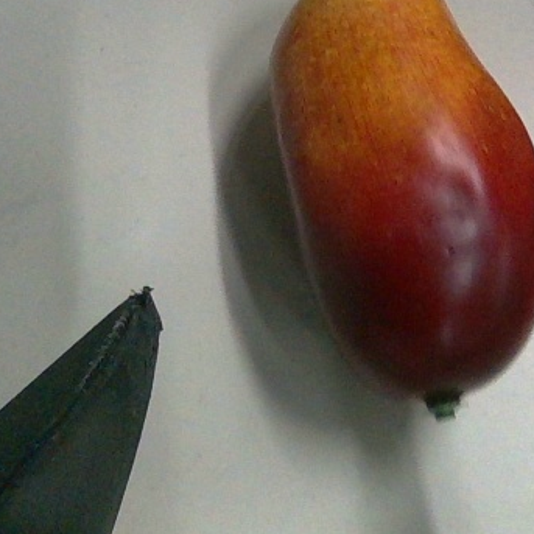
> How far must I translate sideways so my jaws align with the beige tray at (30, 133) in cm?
10.5 centimeters left.
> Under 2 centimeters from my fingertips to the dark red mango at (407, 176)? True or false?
False
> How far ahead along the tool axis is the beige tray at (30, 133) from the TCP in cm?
Something like 9.4 centimeters.
